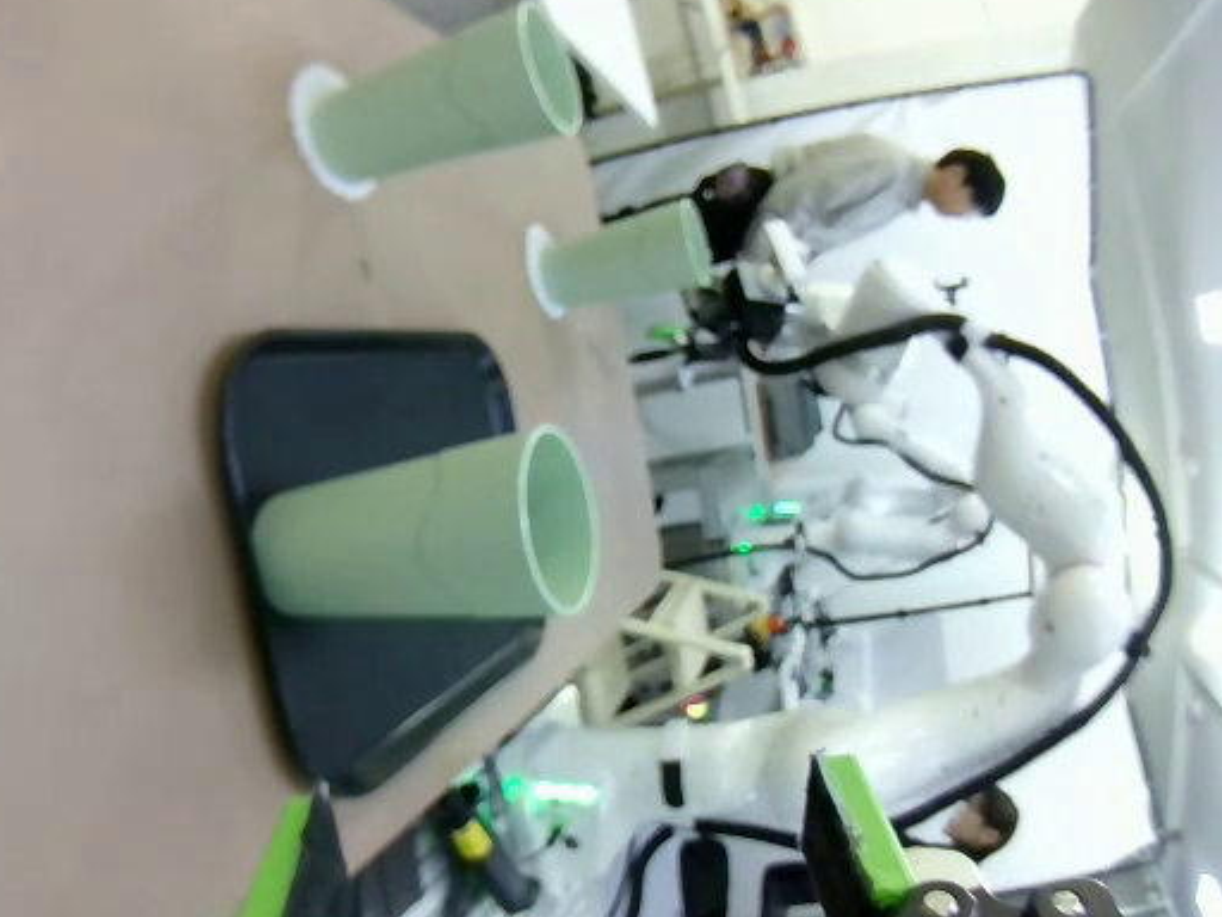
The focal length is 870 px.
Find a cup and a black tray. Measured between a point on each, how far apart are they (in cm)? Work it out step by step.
Cup: at (478, 531), depth ≈ 36.5 cm
Black tray: at (318, 407), depth ≈ 50.4 cm
Difference across the image ≈ 11.7 cm
Depth difference = 50.4 − 36.5 = 13.9 cm
Straight-line distance = √(difference across the image² + depth difference²) = √(11.7² + 13.9²) = 18.2 cm
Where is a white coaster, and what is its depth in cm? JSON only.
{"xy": [318, 79], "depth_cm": 54.1}
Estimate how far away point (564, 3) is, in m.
1.12
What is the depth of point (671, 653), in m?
1.98
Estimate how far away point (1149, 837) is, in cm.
293.6
